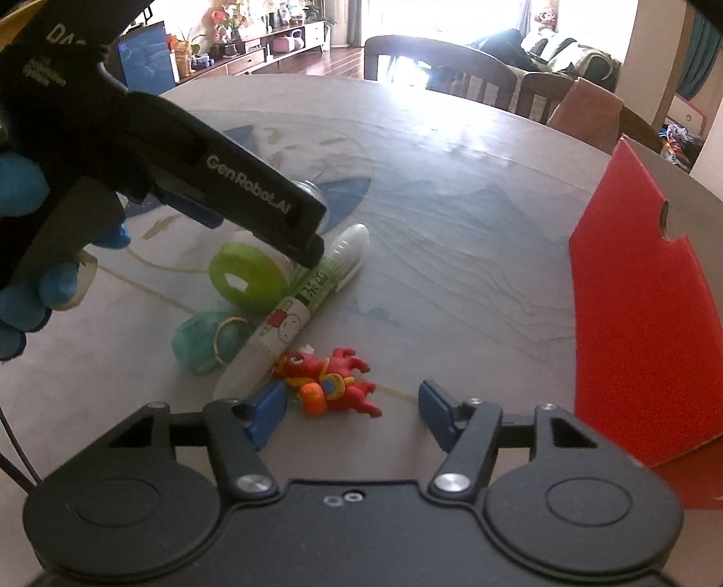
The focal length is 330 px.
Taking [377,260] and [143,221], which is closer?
[377,260]

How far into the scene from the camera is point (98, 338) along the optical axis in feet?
0.589

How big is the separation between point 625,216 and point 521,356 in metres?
0.109

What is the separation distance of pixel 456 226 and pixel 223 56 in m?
3.240

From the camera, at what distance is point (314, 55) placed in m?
3.376

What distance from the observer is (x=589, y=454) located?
57 millimetres

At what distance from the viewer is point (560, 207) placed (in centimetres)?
26.9

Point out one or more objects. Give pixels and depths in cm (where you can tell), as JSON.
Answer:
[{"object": "red box", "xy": [641, 307], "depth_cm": 11.7}, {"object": "teal keyring toy", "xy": [206, 340]}, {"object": "green lid", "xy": [248, 281], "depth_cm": 16.7}]

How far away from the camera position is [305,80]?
461mm

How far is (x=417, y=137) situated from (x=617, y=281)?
0.861 feet

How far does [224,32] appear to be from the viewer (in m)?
2.150

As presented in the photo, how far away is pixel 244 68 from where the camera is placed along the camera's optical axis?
94.95 inches

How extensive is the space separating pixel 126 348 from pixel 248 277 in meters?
0.099

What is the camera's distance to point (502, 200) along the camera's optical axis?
0.874ft

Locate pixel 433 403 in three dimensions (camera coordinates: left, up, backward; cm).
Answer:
(-3.0, -3.6, -12.0)

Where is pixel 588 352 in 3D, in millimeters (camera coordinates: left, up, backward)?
(-138, -27, -164)

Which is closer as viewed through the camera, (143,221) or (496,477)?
(496,477)

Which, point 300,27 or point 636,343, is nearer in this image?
point 636,343
